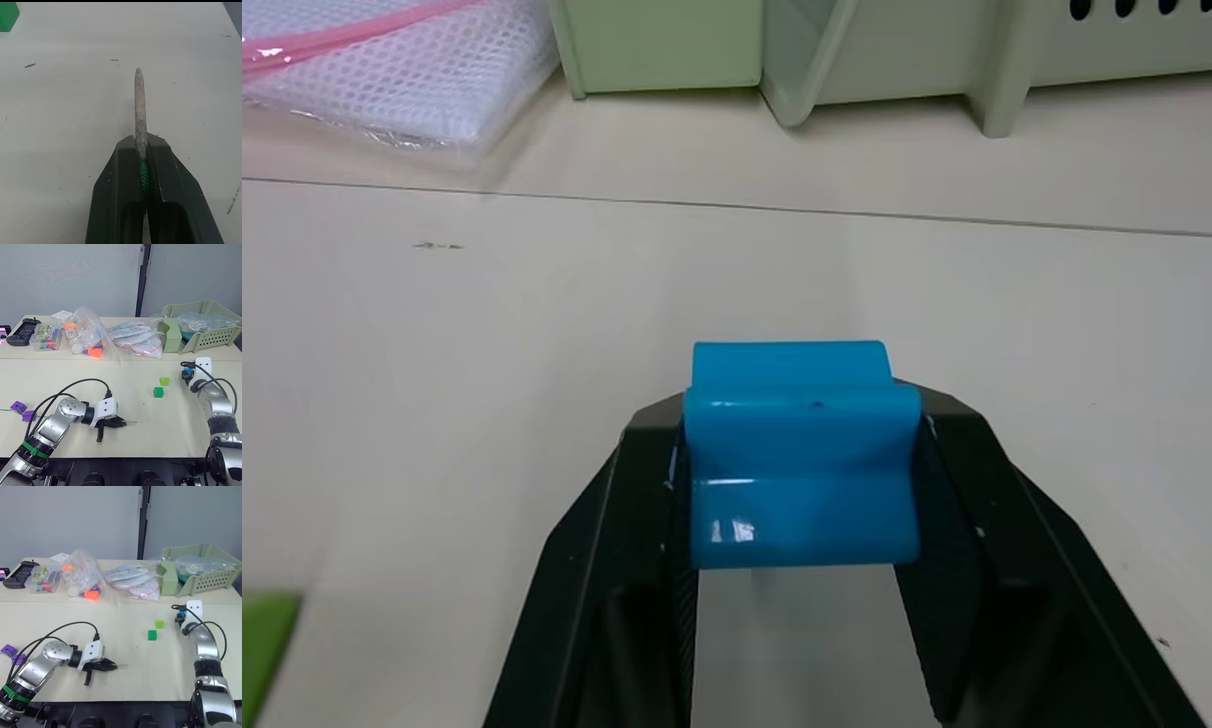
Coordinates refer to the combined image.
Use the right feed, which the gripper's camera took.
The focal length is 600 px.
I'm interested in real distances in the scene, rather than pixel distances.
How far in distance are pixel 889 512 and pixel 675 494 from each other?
0.028 metres

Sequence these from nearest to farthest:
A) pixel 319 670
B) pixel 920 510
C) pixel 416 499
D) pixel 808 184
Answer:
pixel 920 510
pixel 319 670
pixel 416 499
pixel 808 184

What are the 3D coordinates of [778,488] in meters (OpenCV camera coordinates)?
(0.007, 0.017, 0.077)

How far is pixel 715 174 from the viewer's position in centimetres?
20.4

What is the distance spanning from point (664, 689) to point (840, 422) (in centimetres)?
3.6

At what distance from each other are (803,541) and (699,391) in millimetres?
23

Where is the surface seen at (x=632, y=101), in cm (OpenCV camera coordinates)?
(-3.7, -10.1, 23.2)

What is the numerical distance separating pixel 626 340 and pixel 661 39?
12.4 centimetres

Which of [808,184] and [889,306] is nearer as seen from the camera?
[889,306]

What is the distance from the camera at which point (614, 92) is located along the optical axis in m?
0.226

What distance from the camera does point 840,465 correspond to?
0.251 ft

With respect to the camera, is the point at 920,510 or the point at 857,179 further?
the point at 857,179

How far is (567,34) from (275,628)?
194 millimetres

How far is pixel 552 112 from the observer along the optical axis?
223mm

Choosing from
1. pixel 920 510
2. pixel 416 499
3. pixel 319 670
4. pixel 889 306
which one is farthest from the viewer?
pixel 889 306

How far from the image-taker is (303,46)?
20.4 centimetres

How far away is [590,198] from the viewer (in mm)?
190

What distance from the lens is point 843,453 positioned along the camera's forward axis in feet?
0.249

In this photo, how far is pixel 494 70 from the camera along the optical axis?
8.22 inches

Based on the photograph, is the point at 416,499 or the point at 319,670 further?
the point at 416,499

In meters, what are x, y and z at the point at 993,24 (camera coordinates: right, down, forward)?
(0.093, -0.116, 0.203)

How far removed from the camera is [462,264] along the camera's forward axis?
0.546ft

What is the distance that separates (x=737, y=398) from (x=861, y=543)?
2.4 cm
